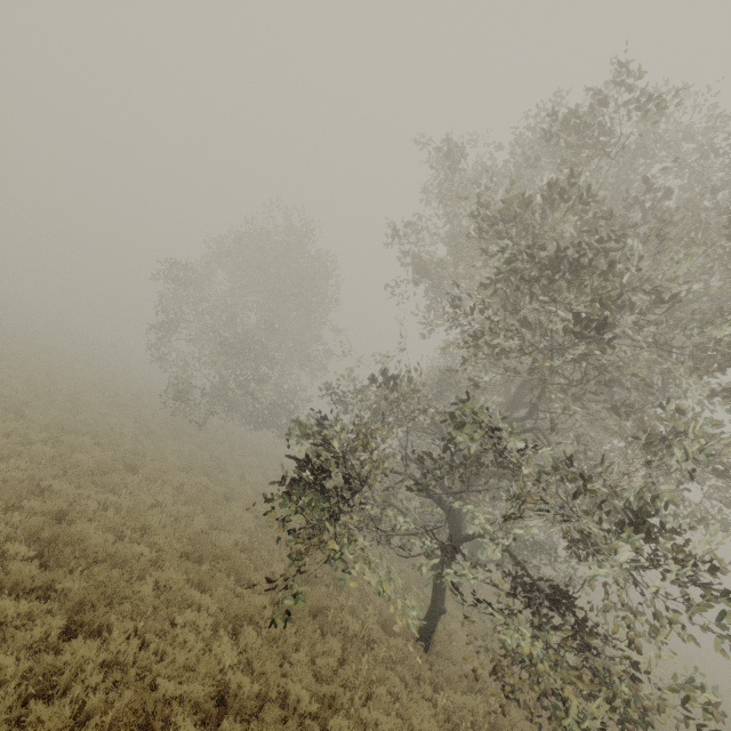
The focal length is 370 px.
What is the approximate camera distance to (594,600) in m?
31.0

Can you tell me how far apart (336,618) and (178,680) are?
172 inches

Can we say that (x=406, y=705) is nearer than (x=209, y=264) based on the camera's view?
Yes

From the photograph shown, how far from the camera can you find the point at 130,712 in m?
4.75

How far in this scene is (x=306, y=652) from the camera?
306 inches

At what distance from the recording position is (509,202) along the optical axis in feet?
20.4

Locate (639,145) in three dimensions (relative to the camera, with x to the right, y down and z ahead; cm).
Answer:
(654, -525, 873)

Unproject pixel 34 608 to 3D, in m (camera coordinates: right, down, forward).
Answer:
(-5.16, 3.78, 5.70)

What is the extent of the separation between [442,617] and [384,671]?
5487mm

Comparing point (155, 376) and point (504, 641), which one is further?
point (155, 376)

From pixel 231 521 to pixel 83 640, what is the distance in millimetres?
6756

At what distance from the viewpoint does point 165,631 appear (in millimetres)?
6527

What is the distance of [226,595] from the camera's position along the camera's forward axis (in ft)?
25.9

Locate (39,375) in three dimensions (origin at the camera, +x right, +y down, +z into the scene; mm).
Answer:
(-17230, 513, 19312)

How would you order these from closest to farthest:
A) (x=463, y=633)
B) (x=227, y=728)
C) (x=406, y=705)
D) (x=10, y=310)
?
1. (x=227, y=728)
2. (x=406, y=705)
3. (x=463, y=633)
4. (x=10, y=310)

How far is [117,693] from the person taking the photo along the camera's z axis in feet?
15.9

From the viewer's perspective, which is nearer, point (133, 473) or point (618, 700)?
point (618, 700)

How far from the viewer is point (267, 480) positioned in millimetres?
20172

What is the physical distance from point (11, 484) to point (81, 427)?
22.3 feet

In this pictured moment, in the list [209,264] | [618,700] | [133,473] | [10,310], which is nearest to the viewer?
[618,700]

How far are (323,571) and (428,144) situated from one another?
46.2 feet

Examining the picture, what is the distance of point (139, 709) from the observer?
4762 mm

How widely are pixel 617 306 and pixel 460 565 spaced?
6.33 m
